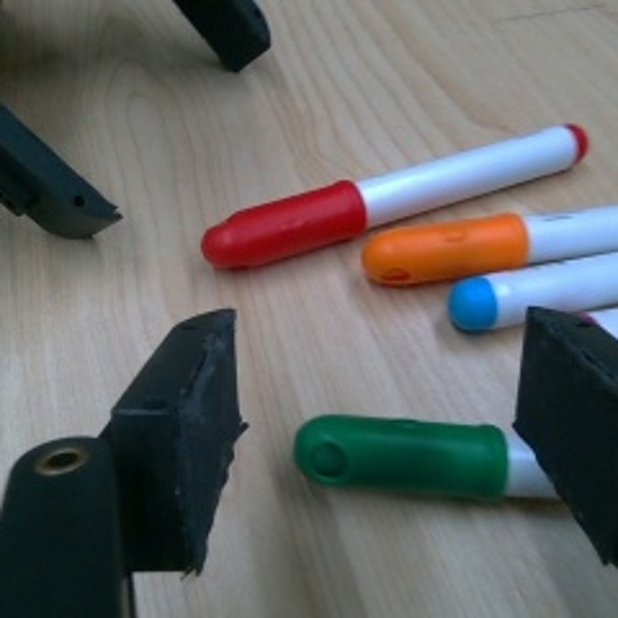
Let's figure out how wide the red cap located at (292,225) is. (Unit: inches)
0.6 inches.
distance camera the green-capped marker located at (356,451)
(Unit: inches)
4.9 inches.
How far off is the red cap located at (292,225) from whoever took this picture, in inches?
6.2 inches.
